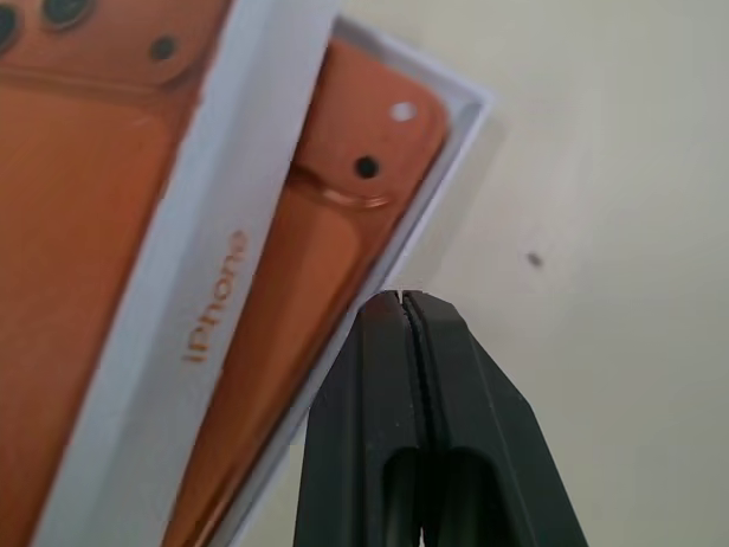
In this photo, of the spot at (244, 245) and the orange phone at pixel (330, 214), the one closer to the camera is the spot at (244, 245).
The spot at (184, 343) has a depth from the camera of 83 millimeters.
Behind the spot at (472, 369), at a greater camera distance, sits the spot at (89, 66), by 29 millimeters.
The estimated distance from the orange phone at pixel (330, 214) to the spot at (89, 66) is 59 millimeters.
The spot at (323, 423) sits 64 millimeters from the camera.
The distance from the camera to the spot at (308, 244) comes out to 109 millimeters.
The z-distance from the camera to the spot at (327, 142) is 111 millimeters.
